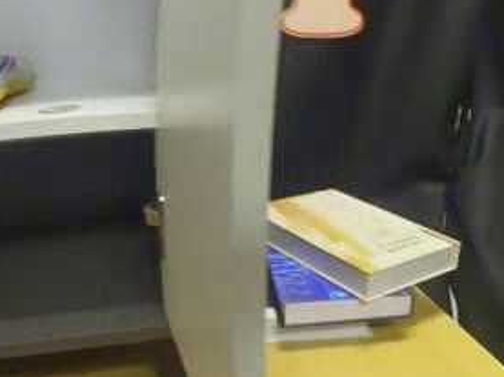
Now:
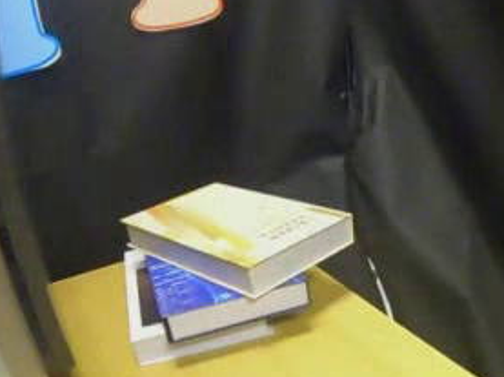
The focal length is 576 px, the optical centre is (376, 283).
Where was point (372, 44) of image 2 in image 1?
[490, 85]
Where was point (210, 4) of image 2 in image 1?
[353, 20]
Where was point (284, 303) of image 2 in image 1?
[389, 310]
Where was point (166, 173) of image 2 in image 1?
[289, 172]
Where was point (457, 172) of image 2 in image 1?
out of view
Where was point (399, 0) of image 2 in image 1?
out of view
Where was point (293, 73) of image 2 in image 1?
[418, 98]
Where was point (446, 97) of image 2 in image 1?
out of view
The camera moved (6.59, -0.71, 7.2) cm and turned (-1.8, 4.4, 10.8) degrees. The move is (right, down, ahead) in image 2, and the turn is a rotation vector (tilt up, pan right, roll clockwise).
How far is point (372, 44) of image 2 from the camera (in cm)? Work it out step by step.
In image 1: (490, 85)
Lens distortion: too large to triangulate
Estimated depth: about 92.6 cm
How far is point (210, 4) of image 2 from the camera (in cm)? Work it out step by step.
In image 1: (353, 20)
Lens distortion: too large to triangulate
Estimated depth: about 81.8 cm
